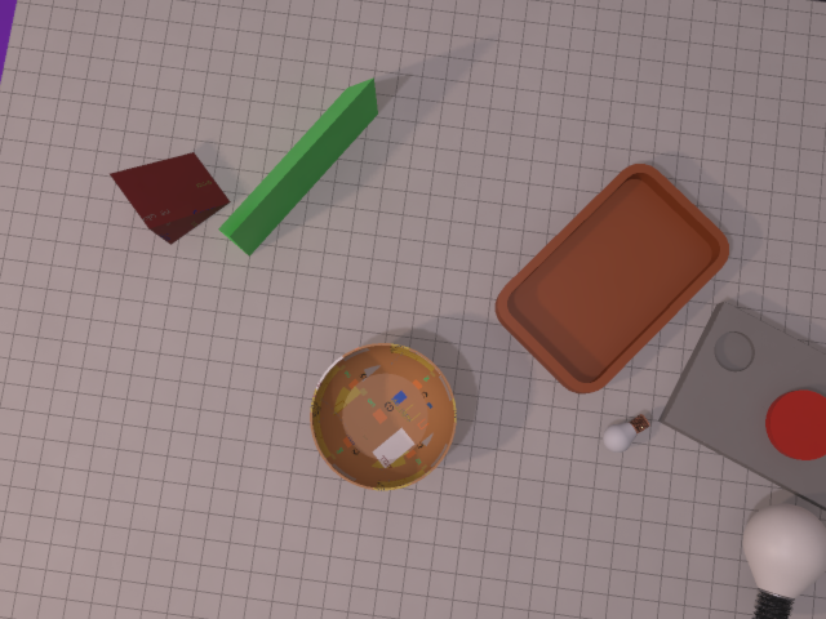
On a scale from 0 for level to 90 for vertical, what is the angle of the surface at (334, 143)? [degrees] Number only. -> 90
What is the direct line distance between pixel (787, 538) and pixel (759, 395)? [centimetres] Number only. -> 11
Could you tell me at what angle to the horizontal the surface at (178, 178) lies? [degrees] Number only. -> 46
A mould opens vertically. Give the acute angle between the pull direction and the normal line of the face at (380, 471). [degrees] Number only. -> 55
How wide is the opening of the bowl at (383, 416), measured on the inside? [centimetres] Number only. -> 10
